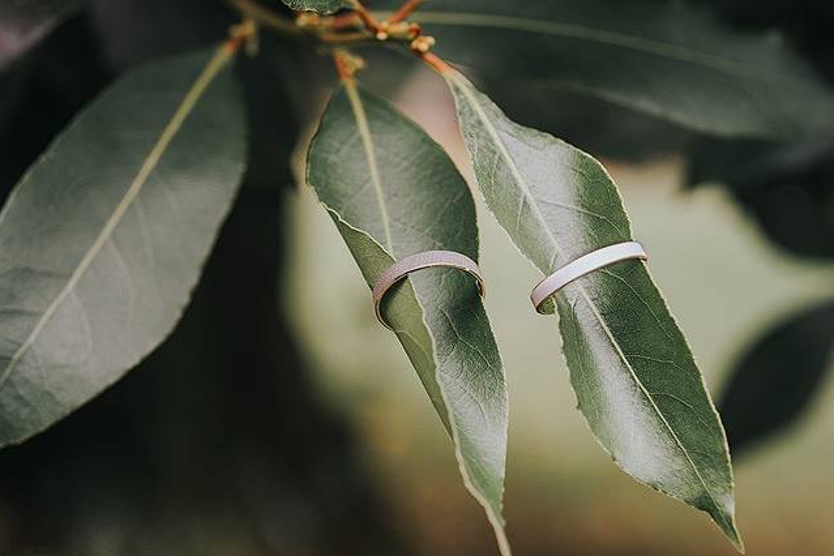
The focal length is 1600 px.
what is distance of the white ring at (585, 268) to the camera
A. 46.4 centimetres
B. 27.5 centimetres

B

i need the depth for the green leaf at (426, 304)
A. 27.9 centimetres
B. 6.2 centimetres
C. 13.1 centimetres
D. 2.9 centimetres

A

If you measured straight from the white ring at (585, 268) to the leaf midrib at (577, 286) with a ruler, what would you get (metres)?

0.007 metres.

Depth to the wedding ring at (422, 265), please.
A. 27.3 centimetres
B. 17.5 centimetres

A

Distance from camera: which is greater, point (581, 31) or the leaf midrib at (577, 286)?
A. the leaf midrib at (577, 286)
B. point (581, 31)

B

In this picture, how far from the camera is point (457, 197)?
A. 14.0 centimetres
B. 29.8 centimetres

B

